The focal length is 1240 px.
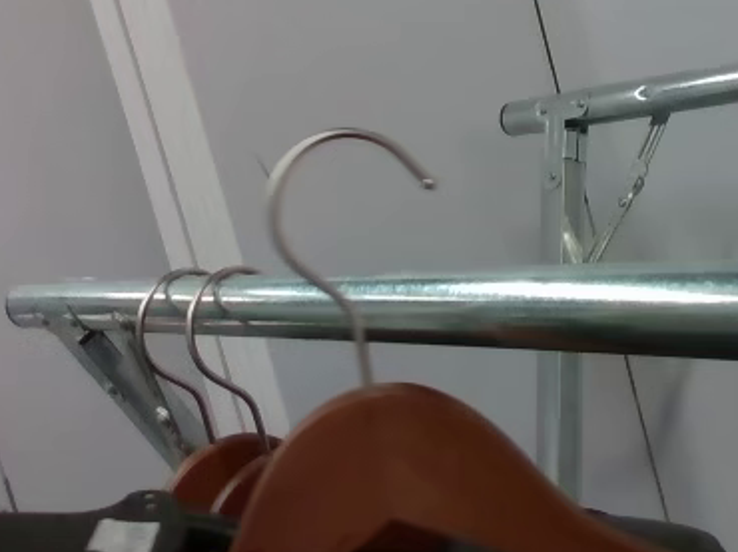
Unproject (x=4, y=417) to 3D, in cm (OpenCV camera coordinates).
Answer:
(-44.3, 17.1, 153.2)

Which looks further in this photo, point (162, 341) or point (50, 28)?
point (50, 28)

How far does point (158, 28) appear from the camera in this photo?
94.6cm

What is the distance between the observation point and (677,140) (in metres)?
1.067

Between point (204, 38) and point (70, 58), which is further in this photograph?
point (70, 58)

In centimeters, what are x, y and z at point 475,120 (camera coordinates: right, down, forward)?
(9.6, -13.9, 110.1)

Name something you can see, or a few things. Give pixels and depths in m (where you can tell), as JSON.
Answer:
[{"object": "hanger", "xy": [421, 483]}, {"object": "clothes rack", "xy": [661, 303], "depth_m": 0.335}]

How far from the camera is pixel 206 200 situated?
981 millimetres

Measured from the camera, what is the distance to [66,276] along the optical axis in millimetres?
1513

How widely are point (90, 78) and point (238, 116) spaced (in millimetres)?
561

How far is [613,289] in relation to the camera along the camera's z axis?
0.352 m

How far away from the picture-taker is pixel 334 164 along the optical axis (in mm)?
1025

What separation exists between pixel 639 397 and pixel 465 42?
398mm

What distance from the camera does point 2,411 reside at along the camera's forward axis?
1.529 m

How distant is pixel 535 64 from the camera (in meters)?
1.136

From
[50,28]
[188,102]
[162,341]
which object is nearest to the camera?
[162,341]

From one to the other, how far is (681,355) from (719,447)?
2.889ft

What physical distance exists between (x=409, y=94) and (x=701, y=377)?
38.4cm
